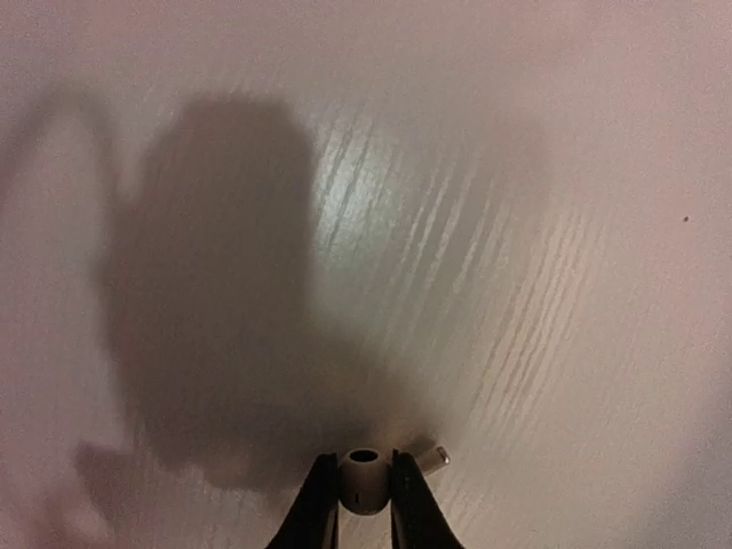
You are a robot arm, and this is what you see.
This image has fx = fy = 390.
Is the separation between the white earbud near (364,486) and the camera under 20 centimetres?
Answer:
Yes.
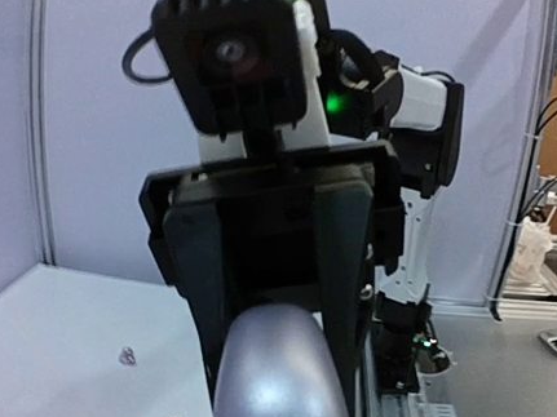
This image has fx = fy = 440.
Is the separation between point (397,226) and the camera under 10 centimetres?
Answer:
No.
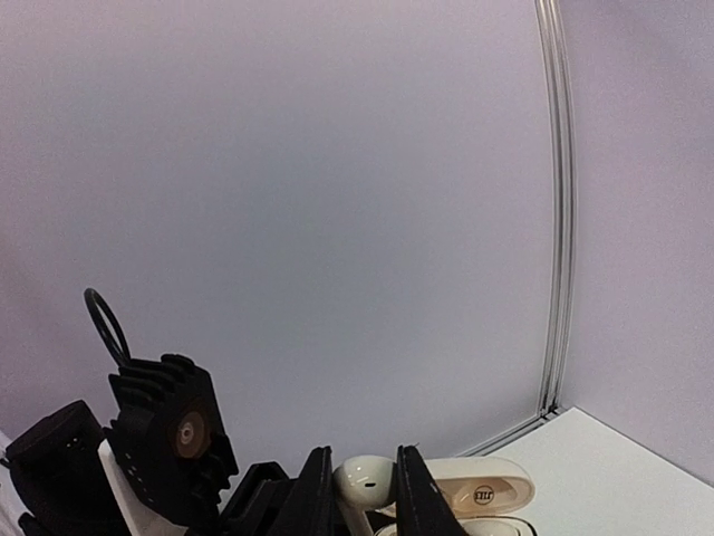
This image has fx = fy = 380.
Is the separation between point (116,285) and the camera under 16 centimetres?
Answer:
No.
